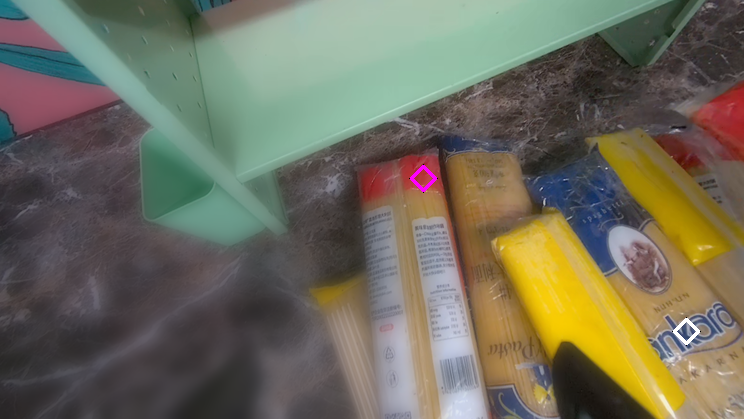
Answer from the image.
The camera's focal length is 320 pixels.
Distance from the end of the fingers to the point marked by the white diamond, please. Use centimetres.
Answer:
The straight-line distance between the gripper tips and the point marked by the white diamond is 26.2 cm.
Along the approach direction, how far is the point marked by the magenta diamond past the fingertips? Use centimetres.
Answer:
The along-axis distance from the fingertips to the point marked by the magenta diamond works out to 21.0 cm.
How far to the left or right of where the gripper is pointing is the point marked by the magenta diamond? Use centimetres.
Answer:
Seen from the wrist camera, the point marked by the magenta diamond is offset from the fingertips by 2.2 cm right.
